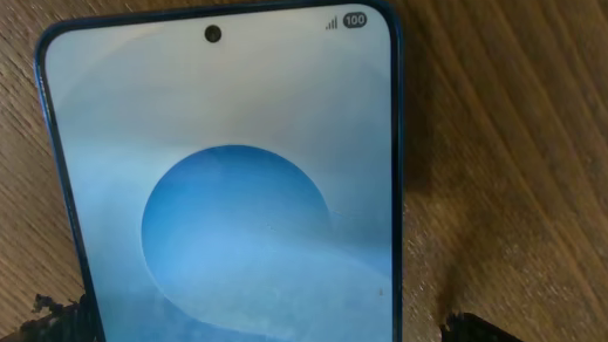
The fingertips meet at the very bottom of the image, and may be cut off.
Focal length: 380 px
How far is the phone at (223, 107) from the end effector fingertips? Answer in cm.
5.6 cm.

